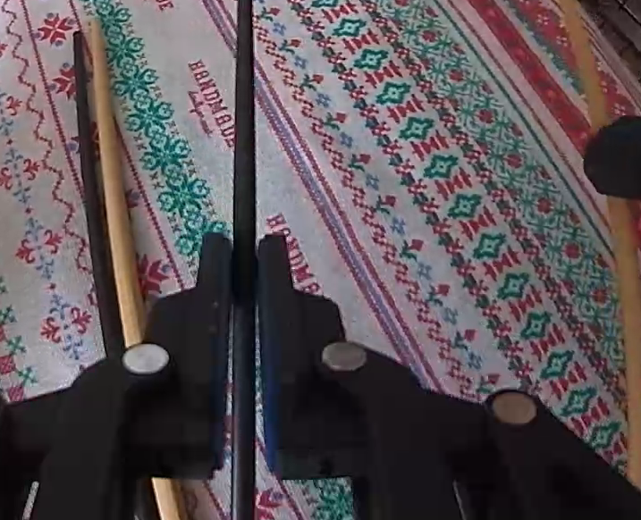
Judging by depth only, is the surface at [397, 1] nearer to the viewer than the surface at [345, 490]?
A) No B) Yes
A

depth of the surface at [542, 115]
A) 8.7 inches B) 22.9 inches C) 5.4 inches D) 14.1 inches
A

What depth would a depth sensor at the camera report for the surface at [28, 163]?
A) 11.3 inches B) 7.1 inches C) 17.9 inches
B

